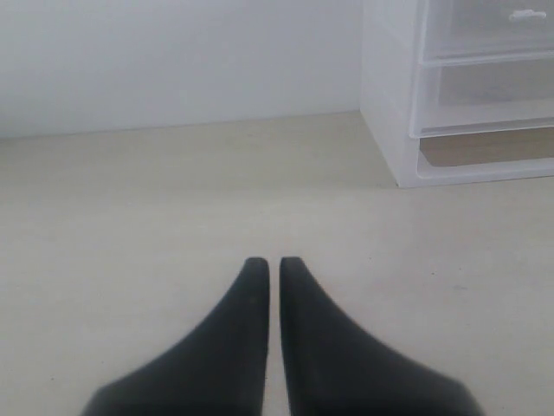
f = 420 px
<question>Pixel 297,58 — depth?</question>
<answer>Roughly 62.2 centimeters.</answer>
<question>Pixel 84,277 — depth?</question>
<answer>Roughly 39.7 centimeters.</answer>
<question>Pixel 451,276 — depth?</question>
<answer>Roughly 36.3 centimeters.</answer>
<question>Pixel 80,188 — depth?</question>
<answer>Roughly 53.8 centimeters.</answer>
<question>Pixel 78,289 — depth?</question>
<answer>Roughly 38.4 centimeters.</answer>
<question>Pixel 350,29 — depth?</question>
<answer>Roughly 60.0 centimeters.</answer>
